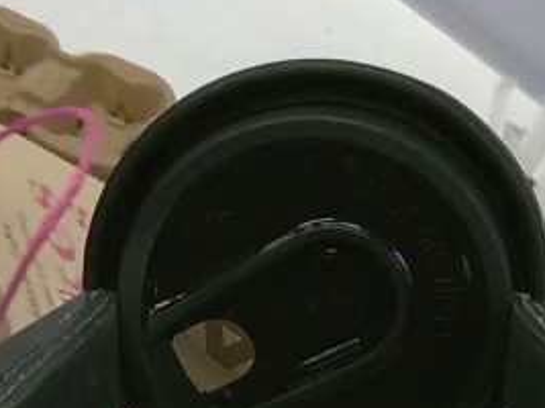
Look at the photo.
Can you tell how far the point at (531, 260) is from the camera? 13.9 cm
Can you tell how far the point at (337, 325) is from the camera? 14.4 cm
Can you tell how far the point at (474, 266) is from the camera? 13.6 cm
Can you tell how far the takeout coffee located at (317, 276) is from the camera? 14.2 cm
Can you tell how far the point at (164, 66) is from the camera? 75.2 cm
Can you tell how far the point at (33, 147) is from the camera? 39.9 cm
